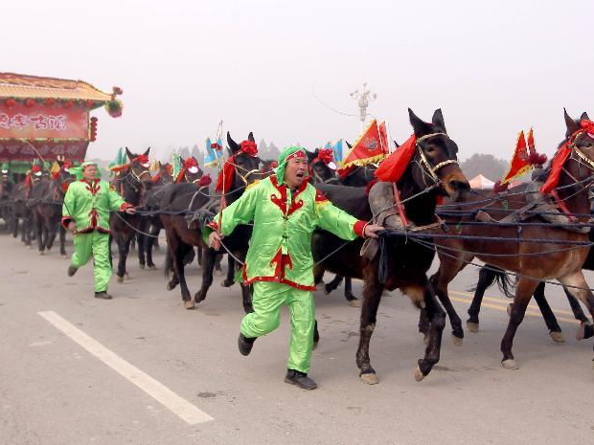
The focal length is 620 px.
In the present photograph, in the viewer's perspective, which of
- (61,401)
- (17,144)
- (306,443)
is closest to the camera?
(306,443)

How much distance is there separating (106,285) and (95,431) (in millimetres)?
5075

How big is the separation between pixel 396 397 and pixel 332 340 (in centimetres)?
194

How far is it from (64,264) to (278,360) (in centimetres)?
816

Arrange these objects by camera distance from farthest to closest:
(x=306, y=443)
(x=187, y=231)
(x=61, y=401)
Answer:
(x=187, y=231)
(x=61, y=401)
(x=306, y=443)

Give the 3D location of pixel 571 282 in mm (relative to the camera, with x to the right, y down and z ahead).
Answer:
(2707, 596, 5988)

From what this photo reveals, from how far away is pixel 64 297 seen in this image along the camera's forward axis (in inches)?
360

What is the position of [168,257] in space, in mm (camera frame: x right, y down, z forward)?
(-2023, 559, 9933)

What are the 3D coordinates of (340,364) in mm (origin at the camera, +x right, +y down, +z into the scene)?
(414, 1342, 5869)

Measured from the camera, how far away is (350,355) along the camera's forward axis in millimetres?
6175

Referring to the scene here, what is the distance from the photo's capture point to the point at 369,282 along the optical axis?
5390mm

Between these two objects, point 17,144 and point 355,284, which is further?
point 17,144

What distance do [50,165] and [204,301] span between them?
12050mm

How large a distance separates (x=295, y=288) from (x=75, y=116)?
1573 centimetres

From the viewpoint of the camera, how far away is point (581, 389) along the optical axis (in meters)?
5.06

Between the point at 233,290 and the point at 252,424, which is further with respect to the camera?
the point at 233,290

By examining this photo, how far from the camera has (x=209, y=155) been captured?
1001 cm

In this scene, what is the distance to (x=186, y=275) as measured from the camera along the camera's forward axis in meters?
11.4

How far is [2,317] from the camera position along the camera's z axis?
7794 millimetres

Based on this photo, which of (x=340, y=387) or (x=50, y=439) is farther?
(x=340, y=387)

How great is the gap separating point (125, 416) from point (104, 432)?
0.86ft

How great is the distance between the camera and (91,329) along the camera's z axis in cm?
714

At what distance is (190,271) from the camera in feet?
39.2
